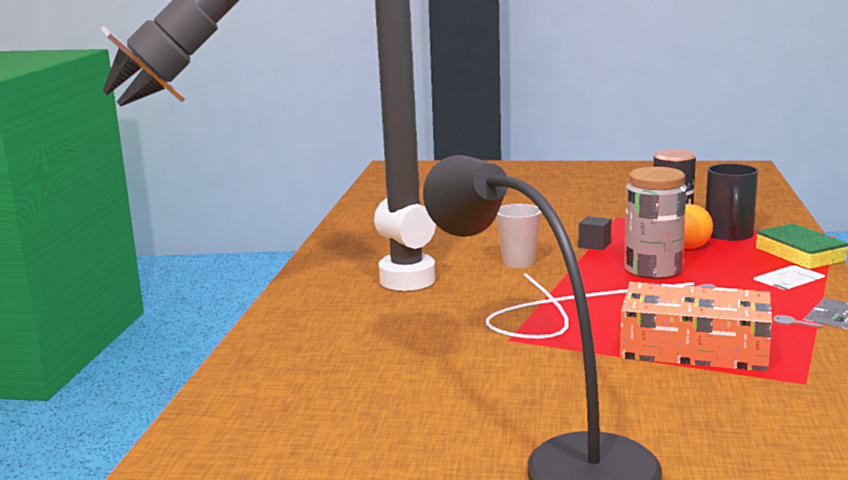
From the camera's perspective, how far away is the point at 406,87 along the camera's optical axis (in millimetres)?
1321

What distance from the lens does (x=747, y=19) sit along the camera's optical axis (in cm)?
363.6

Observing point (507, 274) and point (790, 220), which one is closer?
point (507, 274)

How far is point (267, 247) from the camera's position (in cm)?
391.6

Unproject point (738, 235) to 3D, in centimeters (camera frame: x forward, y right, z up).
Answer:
(154.7, 49.0, 0.7)

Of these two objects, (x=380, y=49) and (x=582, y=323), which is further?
(x=380, y=49)

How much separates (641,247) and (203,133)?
2.674m

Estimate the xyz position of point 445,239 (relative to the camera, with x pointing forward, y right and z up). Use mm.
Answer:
(1612, 35, 1)

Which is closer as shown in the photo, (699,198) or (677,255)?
(677,255)

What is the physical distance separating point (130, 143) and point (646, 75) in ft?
6.450

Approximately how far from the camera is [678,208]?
137.2 centimetres

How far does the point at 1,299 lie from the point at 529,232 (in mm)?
1785

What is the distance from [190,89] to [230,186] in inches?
15.63

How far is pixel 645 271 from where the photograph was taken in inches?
55.07

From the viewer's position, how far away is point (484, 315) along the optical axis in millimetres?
1304

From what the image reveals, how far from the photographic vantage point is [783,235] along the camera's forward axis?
1.475m

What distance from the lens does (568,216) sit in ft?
5.598
